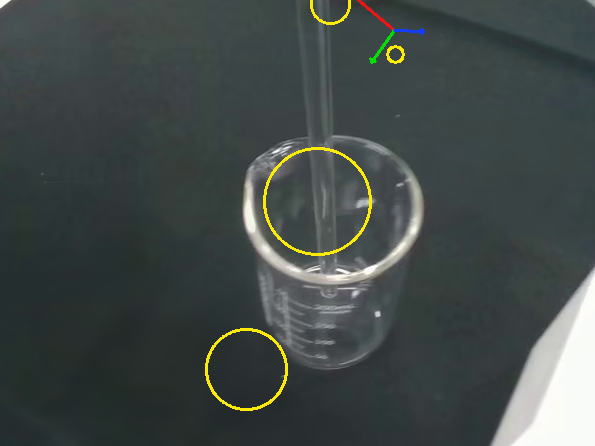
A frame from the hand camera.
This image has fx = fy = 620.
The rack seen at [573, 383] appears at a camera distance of 20.6 centimetres.
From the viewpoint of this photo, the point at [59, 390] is 29.8 centimetres away.
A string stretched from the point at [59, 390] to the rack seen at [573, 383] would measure 22.6 centimetres.
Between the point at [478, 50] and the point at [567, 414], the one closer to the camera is the point at [567, 414].
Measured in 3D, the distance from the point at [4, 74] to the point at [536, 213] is 35.0 centimetres.
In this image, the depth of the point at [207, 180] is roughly 36.6 centimetres.
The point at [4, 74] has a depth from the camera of 41.9 centimetres.
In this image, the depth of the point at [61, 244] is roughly 34.4 centimetres.
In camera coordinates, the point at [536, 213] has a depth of 34.8 centimetres.
